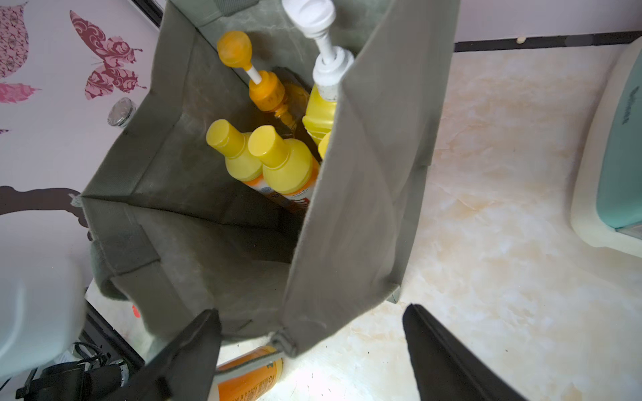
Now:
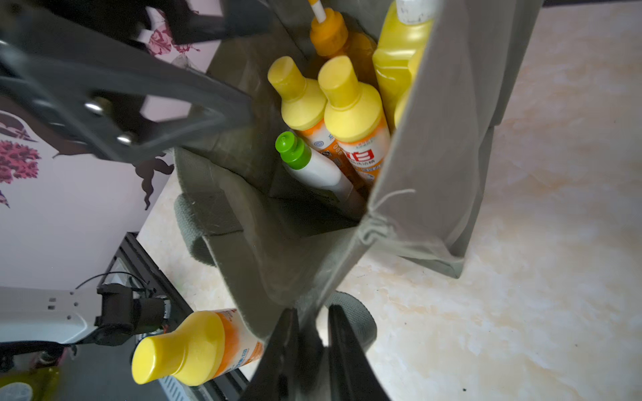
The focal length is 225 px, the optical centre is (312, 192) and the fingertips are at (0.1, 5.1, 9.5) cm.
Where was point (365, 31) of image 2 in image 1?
[303, 85]
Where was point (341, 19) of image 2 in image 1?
[276, 80]
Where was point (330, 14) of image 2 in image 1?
[265, 77]
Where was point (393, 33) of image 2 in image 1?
[316, 106]
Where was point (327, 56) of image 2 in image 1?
[266, 111]
